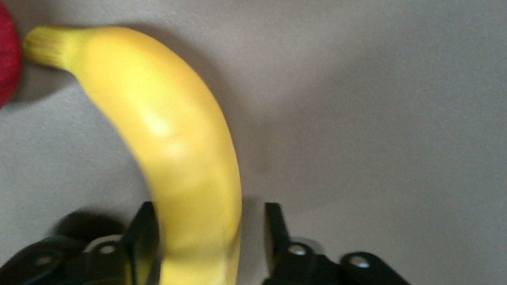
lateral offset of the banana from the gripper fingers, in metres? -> About 0.014 metres left, I think.
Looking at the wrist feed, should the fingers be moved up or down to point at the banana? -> The answer is up.
